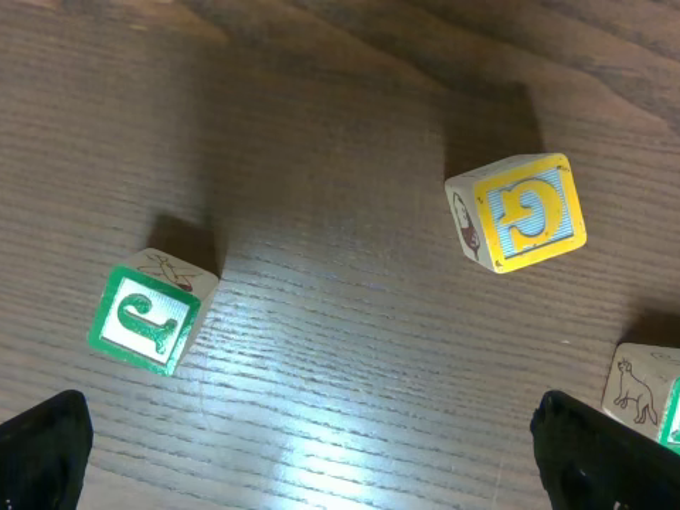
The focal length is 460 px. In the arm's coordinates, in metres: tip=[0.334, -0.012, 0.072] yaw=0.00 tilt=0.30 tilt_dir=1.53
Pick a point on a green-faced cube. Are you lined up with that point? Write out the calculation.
Green-faced cube: at (157, 295)
Where the gripper would land: (302, 311)
Offset right in the image ≈ -0.046 m
Offset up in the image ≈ 0.013 m
Image right, in the arm's axes = (cos(yaw), sin(yaw)) = (cos(0.00), sin(0.00)) = (1.000, 0.000)
Image up, in the arm's axes = (-sin(yaw), cos(yaw)) = (0.000, 1.000)
Move = offset right * image right + offset up * image up = -0.046 * (1.000, 0.000) + 0.013 * (0.000, 1.000) = (-0.046, 0.013) m
Goal = tip + move = (0.334, -0.012) + (-0.046, 0.013) = (0.288, 0.001) m
Length of the move = sqrt((-0.046)^2 + 0.013^2) = 0.048 m
Lined up (within 0.02 m)? 0.048 >= 0.02, so no
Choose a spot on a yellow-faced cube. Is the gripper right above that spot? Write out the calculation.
Yellow-faced cube: at (513, 197)
Where the gripper would land: (302, 311)
Offset right in the image ≈ 0.063 m
Offset up in the image ≈ 0.045 m
Image right, in the arm's axes = (cos(yaw), sin(yaw)) = (cos(0.00), sin(0.00)) = (1.000, 0.000)
Image up, in the arm's axes = (-sin(yaw), cos(yaw)) = (0.000, 1.000)
Move = offset right * image right + offset up * image up = 0.063 * (1.000, 0.000) + 0.045 * (0.000, 1.000) = (0.063, 0.045) m
Goal = tip + move = (0.334, -0.012) + (0.063, 0.045) = (0.397, 0.033) m
Length of the move = sqrt(0.063^2 + 0.045^2) = 0.077 m
Lined up (within 0.02 m)? 0.077 >= 0.02, so no
